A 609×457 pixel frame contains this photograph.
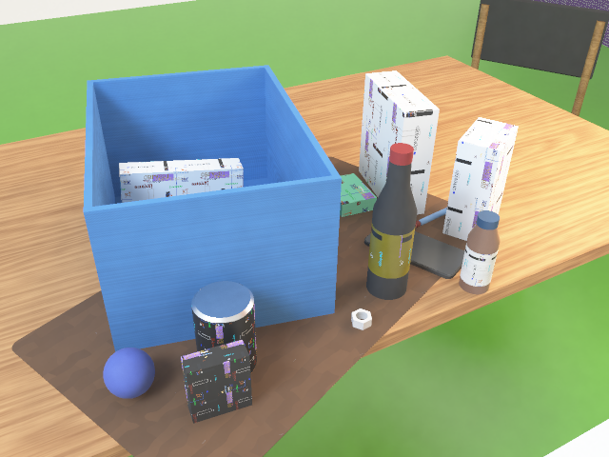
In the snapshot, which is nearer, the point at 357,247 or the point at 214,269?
the point at 214,269

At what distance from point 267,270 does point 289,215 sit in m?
0.086

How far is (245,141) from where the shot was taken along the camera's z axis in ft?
3.690

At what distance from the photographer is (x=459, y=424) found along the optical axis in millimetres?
1693

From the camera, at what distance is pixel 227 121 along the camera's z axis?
1094mm

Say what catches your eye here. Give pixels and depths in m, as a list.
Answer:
- nut (361, 315): 0.863 m
- bottle (393, 228): 0.829 m

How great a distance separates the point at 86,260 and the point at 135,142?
228mm

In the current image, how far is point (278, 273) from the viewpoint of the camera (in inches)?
31.77

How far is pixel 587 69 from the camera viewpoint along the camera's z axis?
2086 mm

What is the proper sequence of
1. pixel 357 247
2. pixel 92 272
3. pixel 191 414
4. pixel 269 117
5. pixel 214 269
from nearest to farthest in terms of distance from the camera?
pixel 191 414 → pixel 214 269 → pixel 92 272 → pixel 357 247 → pixel 269 117

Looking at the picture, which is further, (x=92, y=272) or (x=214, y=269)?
(x=92, y=272)

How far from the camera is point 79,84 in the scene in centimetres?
365.7

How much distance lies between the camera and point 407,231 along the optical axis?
837 mm

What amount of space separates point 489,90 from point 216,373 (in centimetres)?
115.5

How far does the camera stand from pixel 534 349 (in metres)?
1.926

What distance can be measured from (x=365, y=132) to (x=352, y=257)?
0.904ft

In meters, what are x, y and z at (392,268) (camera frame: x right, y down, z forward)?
(0.123, 0.057, 0.867)

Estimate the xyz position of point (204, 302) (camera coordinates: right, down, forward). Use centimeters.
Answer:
(-11.8, 8.7, 72.7)
